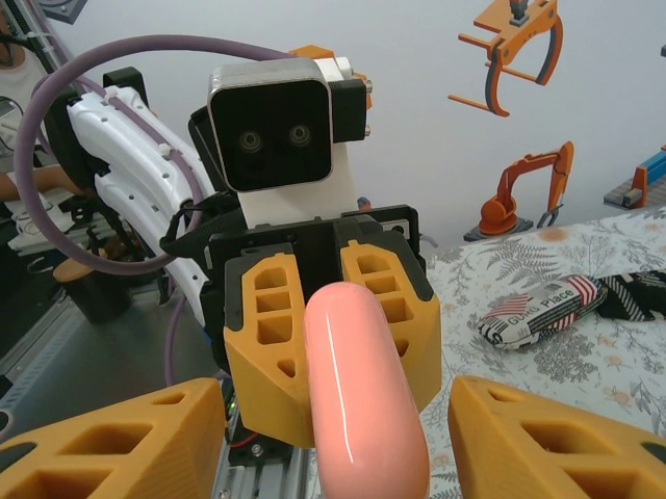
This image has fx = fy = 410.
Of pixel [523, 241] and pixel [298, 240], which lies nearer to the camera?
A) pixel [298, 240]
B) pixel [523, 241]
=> A)
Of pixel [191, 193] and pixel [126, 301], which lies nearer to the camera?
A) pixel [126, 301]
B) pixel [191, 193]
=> B)
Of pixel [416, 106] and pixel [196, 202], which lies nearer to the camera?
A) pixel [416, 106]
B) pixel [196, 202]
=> B)
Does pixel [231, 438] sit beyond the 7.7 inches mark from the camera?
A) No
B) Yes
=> B)
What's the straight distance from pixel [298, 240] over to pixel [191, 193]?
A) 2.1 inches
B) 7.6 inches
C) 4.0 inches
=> B)
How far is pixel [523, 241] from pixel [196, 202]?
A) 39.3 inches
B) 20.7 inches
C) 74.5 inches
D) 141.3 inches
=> B)
